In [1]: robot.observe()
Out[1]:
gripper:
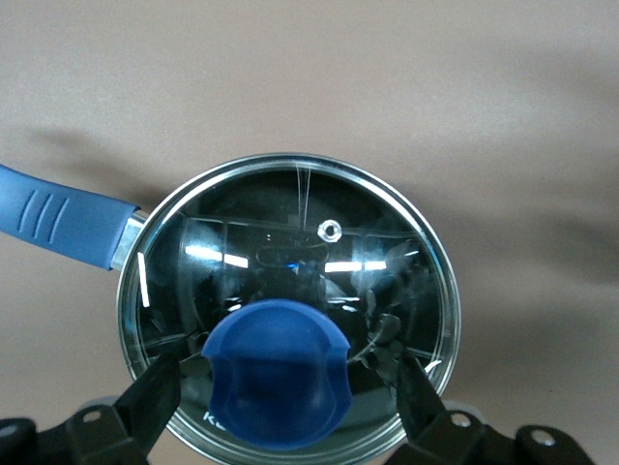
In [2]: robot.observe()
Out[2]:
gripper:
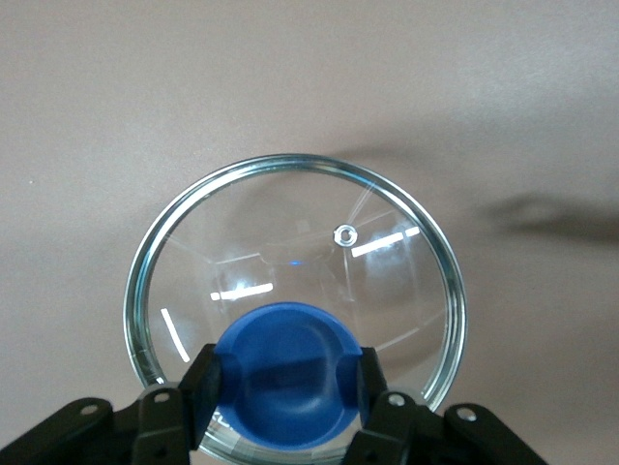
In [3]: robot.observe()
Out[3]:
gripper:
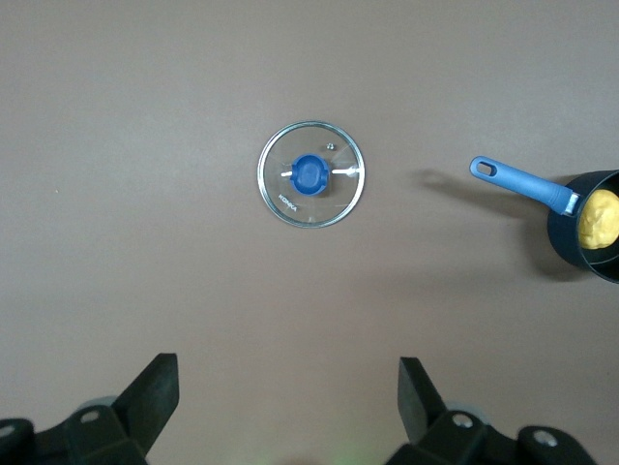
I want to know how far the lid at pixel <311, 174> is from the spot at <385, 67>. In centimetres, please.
21.1 centimetres
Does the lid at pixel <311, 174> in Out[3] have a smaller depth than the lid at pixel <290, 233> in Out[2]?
No
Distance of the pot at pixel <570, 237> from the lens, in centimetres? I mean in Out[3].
54.2 centimetres
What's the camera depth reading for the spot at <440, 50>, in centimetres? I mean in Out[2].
26.0 centimetres
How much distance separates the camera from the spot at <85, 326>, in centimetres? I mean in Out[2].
29.8 centimetres
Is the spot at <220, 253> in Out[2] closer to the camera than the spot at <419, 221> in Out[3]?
Yes
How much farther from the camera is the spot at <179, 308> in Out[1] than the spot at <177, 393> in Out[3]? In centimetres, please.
3.8 centimetres
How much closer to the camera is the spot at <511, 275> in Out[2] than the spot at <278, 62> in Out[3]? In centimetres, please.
29.8 centimetres
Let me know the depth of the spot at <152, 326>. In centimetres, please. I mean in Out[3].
66.0 centimetres
